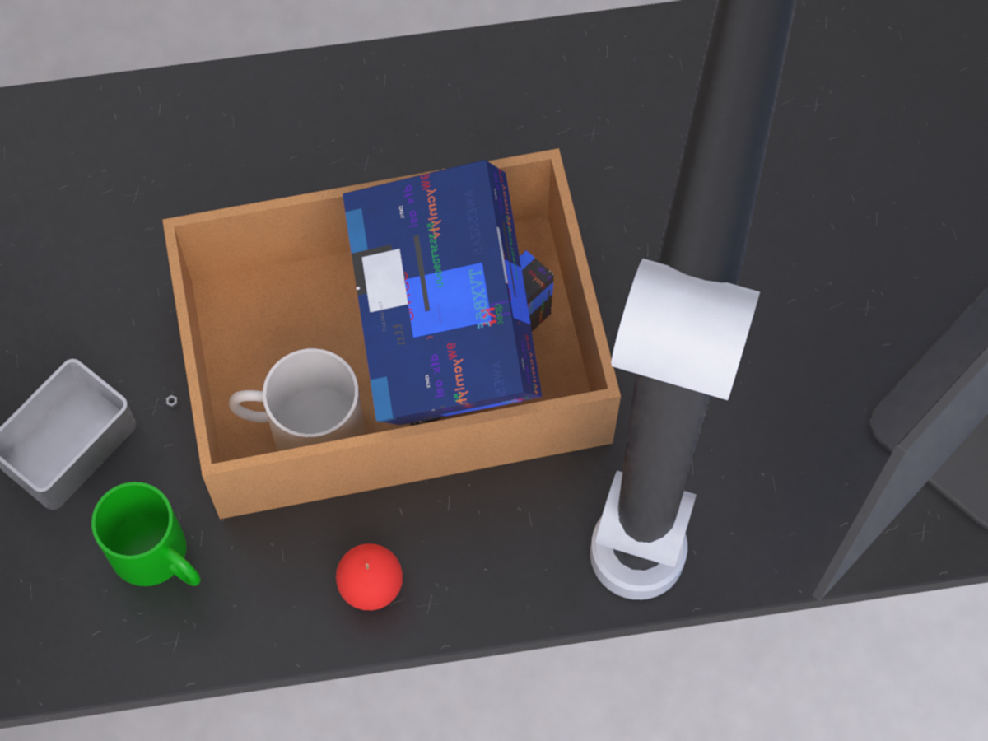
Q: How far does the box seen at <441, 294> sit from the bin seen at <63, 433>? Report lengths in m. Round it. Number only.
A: 0.4
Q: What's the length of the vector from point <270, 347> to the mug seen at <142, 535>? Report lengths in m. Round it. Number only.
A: 0.2
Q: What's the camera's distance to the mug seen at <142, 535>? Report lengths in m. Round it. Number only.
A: 1.8
